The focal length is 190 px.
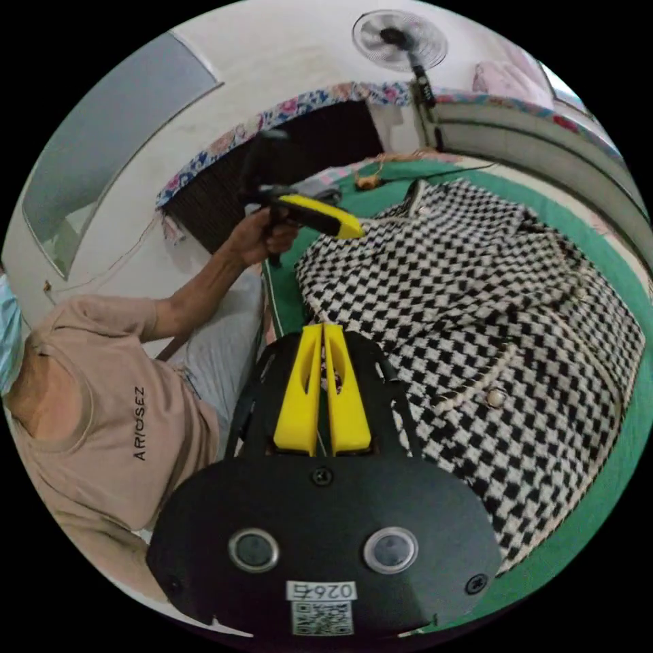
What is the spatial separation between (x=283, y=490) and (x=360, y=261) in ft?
1.25

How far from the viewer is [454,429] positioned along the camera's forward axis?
0.18 meters

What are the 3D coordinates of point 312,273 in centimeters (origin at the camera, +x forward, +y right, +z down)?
(38.6, -3.2, -12.2)

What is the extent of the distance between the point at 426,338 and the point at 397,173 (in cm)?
81.1

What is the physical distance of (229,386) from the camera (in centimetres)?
40.5

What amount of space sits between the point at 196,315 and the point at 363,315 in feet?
1.18

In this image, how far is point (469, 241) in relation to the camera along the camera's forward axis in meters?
0.27

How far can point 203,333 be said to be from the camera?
42.3 cm

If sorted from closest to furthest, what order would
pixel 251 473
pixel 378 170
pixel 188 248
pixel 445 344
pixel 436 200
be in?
1. pixel 251 473
2. pixel 445 344
3. pixel 436 200
4. pixel 378 170
5. pixel 188 248

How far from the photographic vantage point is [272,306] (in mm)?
449

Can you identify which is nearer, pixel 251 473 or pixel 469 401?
pixel 251 473

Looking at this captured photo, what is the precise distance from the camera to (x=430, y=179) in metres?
0.50

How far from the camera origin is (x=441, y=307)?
0.818 ft

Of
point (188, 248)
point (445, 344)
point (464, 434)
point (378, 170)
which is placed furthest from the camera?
point (188, 248)

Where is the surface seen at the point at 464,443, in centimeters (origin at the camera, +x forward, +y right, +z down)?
(16.2, 15.5, 12.5)

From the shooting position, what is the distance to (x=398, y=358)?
10.35 inches

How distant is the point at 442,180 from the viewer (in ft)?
1.53

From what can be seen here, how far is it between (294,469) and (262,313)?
50.2 cm

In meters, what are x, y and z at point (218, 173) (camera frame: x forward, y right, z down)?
(0.826, -0.683, -0.984)

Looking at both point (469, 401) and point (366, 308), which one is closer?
point (469, 401)

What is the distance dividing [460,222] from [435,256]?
137mm

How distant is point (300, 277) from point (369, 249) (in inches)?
6.37

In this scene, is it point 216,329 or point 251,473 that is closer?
point 251,473
